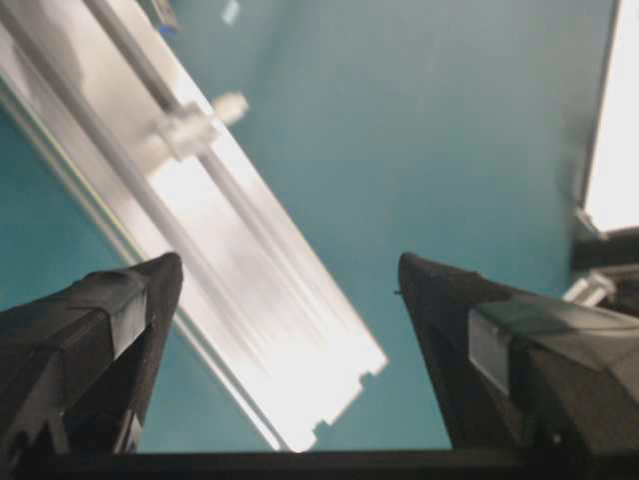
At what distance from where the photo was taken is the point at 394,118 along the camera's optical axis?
1.087 ft

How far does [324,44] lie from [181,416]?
0.613 ft

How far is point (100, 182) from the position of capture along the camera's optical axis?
225mm

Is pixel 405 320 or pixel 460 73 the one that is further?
pixel 460 73

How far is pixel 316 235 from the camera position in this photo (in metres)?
0.30

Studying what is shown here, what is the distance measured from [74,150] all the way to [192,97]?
0.164 feet

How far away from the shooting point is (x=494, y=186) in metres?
0.36

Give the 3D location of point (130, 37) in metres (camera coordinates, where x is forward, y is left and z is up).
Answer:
(0.237, 0.066, 0.074)

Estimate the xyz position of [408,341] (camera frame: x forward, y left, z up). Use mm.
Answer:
(318, -51, -52)

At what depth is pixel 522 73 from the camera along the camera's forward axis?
0.39 metres

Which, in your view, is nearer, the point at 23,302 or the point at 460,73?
the point at 23,302

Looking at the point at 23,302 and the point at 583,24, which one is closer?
the point at 23,302

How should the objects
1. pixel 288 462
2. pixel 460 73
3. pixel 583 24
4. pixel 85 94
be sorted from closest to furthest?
pixel 288 462
pixel 85 94
pixel 460 73
pixel 583 24

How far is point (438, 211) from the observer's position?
0.34 metres

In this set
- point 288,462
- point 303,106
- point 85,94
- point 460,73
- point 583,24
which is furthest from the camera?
point 583,24

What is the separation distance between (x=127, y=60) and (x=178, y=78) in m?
0.02

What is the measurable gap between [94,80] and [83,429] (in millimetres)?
143

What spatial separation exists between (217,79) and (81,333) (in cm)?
20.4

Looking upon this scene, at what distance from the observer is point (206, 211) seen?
0.24 metres

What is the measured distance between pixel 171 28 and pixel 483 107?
0.607 feet

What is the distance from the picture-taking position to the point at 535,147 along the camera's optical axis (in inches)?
15.09

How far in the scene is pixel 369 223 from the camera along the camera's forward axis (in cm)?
31.5

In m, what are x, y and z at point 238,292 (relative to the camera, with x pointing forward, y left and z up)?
(0.247, 0.027, -0.022)
